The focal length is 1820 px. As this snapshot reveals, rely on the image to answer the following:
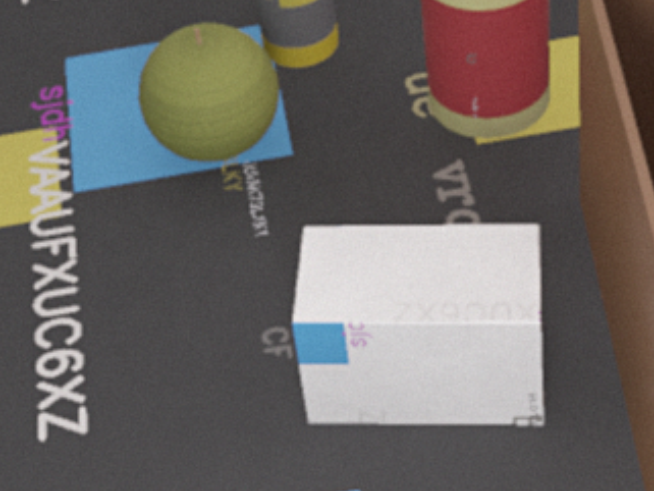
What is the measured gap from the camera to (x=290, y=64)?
1.085m

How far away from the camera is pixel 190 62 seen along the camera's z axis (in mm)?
988

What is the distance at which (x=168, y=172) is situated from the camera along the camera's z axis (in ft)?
3.393

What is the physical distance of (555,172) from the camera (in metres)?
1.005

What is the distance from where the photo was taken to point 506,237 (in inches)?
34.33

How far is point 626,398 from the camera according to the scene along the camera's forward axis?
888 millimetres

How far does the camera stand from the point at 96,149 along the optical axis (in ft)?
3.454
